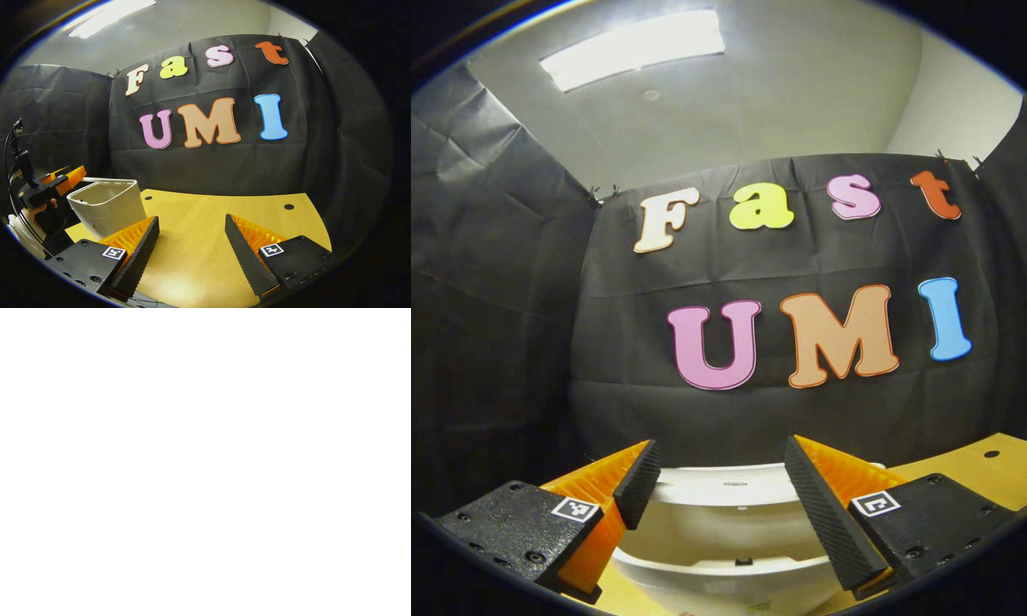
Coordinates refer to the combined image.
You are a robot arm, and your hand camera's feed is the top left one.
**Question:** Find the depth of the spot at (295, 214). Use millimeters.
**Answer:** ~462 mm

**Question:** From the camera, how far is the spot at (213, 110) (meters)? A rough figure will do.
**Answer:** ~0.81 m

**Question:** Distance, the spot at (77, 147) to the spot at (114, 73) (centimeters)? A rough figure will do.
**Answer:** ~112 cm

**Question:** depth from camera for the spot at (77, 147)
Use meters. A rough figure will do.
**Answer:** ~0.80 m

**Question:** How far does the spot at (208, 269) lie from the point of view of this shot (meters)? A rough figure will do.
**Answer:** ~0.25 m

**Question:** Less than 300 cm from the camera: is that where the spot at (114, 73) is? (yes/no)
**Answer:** yes

